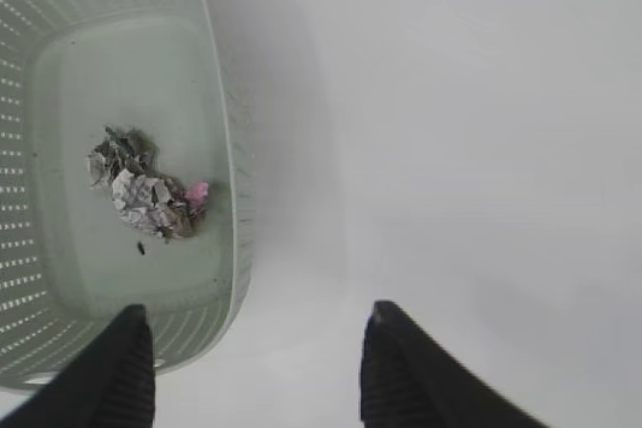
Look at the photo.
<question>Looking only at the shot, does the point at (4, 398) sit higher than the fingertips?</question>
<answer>no</answer>
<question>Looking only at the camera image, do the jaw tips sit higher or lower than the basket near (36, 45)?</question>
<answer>lower</answer>
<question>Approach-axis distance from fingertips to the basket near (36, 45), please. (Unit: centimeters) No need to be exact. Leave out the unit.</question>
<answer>27</answer>
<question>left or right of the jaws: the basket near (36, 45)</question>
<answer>left</answer>
